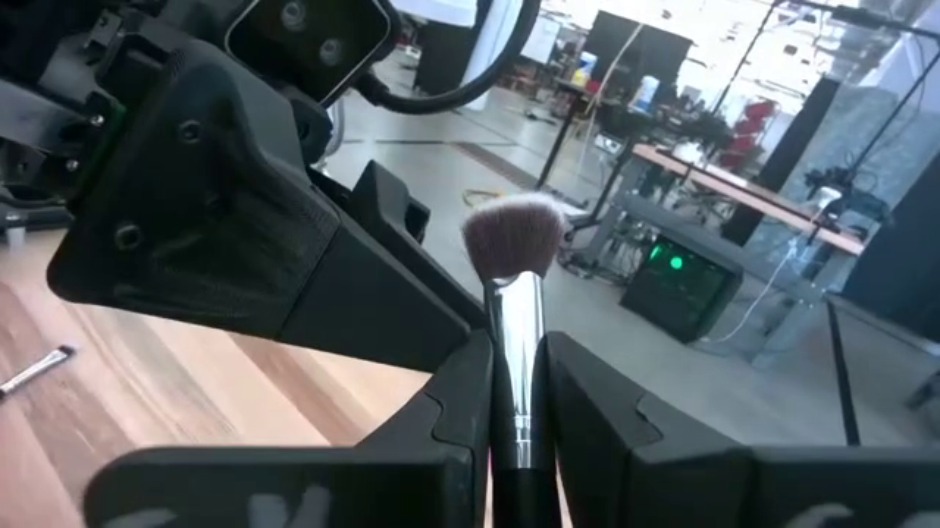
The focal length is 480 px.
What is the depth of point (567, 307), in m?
2.584
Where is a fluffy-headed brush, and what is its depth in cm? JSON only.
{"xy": [514, 228], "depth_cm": 10.2}
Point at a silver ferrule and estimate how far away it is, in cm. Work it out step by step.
Location: (520, 439)
Opposite edges: (515, 278), (522, 468)
Apparent span = sqrt((522 - 515)^2 + (468 - 278)^2) = 190 px
True span: about 3.7 cm
Depth = focal length * true span / apparent span = 480 * 3.7 / 190 = 9.3 cm
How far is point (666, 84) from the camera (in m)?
2.990
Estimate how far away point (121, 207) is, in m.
0.087
